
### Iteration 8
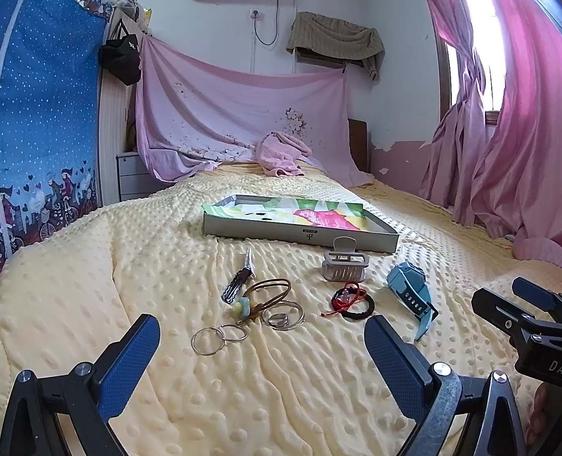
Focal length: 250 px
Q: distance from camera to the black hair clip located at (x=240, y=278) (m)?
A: about 0.286 m
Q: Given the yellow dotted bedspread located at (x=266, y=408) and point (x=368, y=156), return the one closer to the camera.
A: the yellow dotted bedspread located at (x=266, y=408)
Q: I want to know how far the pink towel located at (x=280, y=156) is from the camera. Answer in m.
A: about 1.433 m

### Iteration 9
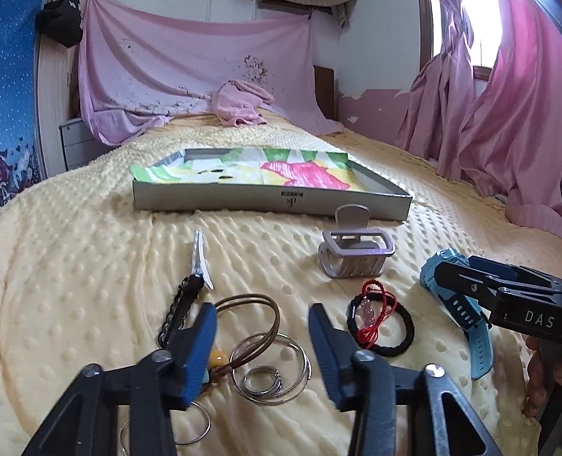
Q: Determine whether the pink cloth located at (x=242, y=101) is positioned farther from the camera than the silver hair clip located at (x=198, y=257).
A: yes
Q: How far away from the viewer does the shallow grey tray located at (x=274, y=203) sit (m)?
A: about 0.263 m

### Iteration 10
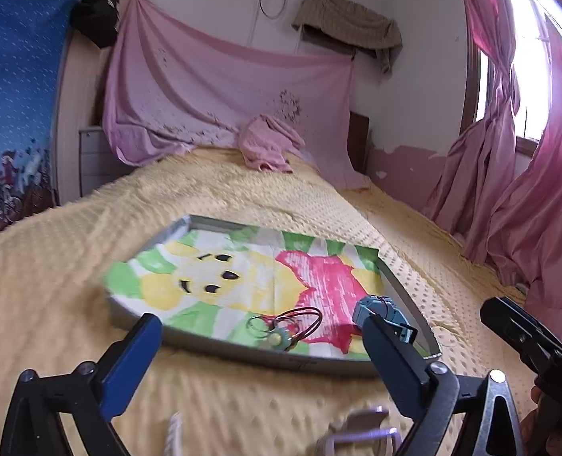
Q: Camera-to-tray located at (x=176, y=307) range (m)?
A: about 0.232 m
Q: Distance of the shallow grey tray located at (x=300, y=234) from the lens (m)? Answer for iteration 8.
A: about 0.399 m

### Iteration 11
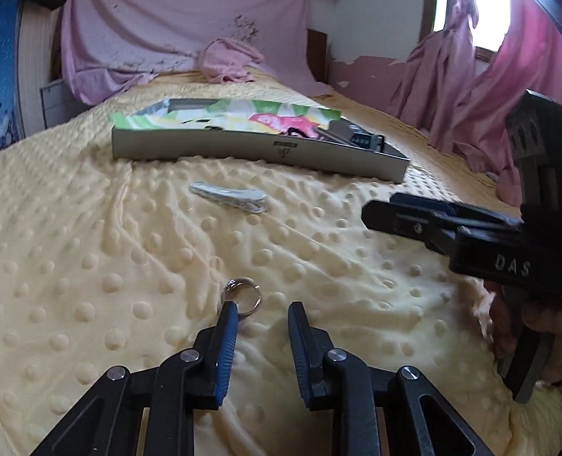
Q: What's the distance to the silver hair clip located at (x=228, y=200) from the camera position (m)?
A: about 0.170 m
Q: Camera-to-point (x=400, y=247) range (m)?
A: about 0.174 m
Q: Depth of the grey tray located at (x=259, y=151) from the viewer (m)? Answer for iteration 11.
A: about 0.234 m
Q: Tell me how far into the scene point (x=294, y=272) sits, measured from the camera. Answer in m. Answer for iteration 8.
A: about 0.316 m
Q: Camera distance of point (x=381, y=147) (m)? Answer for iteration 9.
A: about 1.205 m
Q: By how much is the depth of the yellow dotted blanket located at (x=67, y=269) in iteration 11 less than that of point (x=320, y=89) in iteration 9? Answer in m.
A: 1.604 m
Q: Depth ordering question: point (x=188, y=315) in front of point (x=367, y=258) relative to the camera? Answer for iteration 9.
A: yes
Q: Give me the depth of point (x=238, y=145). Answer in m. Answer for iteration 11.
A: about 0.227 m
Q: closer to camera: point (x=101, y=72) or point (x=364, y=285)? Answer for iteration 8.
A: point (x=364, y=285)
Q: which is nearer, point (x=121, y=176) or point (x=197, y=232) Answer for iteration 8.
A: point (x=197, y=232)
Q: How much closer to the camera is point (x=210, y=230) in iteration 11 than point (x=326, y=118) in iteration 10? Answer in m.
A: 1.469 m
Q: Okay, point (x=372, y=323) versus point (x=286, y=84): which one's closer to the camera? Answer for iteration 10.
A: point (x=372, y=323)
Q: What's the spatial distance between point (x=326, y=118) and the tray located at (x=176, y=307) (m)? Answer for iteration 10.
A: about 1.701 m
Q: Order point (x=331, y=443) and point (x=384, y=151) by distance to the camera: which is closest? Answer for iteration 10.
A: point (x=331, y=443)
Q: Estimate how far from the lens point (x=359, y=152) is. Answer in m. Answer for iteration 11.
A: about 0.248 m
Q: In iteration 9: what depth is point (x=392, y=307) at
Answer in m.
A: about 0.165 m
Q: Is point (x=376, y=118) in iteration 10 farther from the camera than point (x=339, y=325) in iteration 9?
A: yes
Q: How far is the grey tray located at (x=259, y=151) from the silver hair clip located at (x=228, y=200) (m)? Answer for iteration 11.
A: about 0.087 m
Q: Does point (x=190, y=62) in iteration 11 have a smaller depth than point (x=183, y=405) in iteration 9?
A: no
